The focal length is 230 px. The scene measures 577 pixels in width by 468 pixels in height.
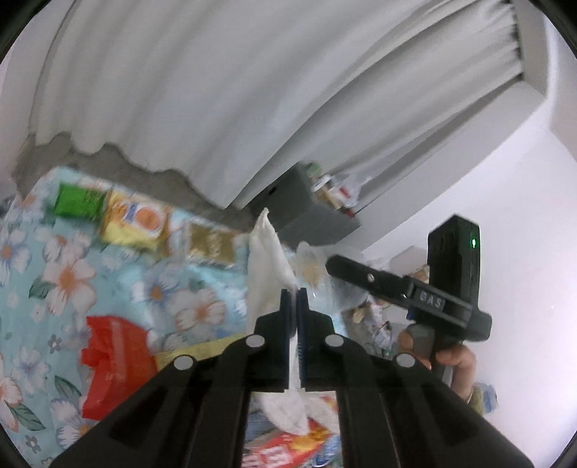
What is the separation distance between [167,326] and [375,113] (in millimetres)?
1317

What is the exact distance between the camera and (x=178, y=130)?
0.853 m

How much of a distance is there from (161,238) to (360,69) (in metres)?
0.974

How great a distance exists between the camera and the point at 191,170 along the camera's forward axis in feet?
3.484

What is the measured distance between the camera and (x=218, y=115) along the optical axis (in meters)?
0.860

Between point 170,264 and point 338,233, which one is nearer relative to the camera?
point 170,264

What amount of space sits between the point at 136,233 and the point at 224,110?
82.3cm

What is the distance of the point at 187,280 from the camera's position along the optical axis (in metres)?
0.256

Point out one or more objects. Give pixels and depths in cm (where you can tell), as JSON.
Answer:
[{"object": "red wrapper", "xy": [111, 363], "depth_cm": 11.7}, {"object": "green packet", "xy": [76, 200]}, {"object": "white plastic bag", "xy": [269, 267]}, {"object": "floral tablecloth", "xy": [41, 274]}]

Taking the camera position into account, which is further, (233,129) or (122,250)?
(233,129)

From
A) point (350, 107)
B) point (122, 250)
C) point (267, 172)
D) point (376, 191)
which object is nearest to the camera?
point (122, 250)

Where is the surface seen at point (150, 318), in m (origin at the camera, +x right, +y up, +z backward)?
(-0.140, -0.085, -0.191)

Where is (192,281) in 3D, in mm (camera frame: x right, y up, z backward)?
(-118, -58, -261)

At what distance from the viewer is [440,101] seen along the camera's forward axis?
1067 millimetres

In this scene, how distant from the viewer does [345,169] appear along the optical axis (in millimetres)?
1485

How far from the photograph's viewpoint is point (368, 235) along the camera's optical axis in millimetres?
1578

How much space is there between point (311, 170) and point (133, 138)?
962 mm

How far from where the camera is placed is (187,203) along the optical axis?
105.3cm
